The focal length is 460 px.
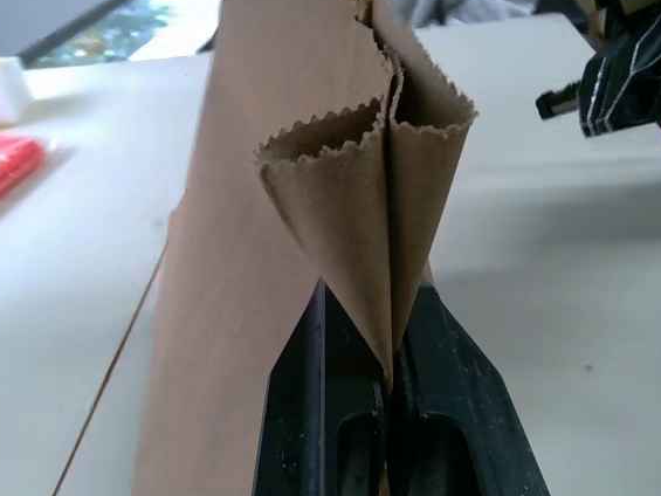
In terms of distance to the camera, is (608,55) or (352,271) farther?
(608,55)

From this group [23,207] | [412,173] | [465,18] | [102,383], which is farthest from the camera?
[465,18]

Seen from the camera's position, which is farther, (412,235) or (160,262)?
(160,262)

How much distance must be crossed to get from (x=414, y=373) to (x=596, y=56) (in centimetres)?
15.9

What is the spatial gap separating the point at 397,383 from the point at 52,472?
9.29 inches

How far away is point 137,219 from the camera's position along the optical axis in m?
0.37

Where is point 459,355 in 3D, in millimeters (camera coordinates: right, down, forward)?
(18, 15, 64)

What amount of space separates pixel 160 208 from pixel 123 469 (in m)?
0.22

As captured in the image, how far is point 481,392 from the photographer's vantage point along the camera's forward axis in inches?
2.42

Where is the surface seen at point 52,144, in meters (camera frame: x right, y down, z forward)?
(-0.305, -0.114, 0.490)

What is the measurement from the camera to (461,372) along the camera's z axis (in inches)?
2.46

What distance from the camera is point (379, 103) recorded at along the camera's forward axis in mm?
61

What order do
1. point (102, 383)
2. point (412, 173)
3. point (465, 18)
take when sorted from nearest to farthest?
point (412, 173) → point (102, 383) → point (465, 18)

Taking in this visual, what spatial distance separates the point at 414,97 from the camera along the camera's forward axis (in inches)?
2.41

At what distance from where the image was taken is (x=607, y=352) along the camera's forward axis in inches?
9.09

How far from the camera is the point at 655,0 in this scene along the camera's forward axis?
17.7 centimetres

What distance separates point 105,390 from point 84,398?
1.2cm

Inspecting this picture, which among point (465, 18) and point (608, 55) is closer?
point (608, 55)

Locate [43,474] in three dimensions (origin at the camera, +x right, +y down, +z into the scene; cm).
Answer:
(-14.2, 11.3, 22.2)

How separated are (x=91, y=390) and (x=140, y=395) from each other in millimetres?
31

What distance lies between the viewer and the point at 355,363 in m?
0.06

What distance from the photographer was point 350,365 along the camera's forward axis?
0.06 meters
